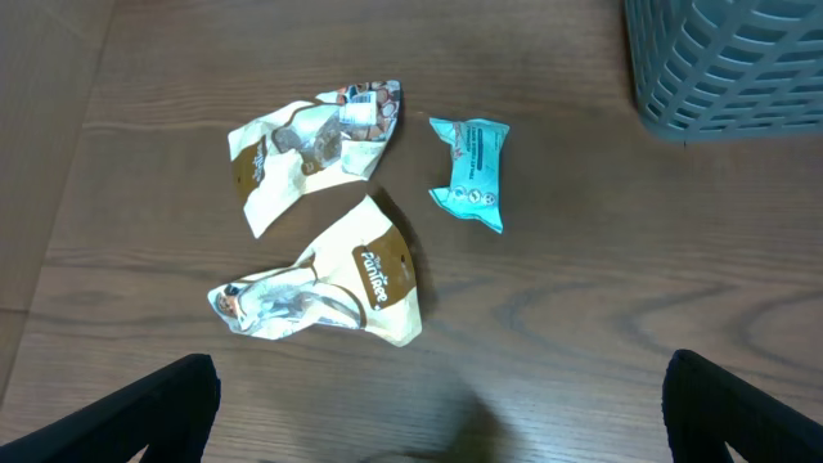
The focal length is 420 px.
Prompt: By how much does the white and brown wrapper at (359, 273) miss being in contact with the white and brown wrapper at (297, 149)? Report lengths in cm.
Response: about 3.5 cm

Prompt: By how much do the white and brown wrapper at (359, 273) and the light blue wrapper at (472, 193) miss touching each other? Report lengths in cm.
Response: about 4.7 cm

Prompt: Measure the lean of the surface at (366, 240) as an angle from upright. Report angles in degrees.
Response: about 80 degrees

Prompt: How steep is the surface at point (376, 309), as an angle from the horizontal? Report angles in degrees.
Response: about 12 degrees

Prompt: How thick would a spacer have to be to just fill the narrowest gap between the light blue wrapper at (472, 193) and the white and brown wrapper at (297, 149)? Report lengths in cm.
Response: about 4.3 cm

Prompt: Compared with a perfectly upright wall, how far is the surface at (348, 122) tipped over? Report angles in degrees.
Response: about 62 degrees

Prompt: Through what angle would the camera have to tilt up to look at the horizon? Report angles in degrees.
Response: about 72 degrees

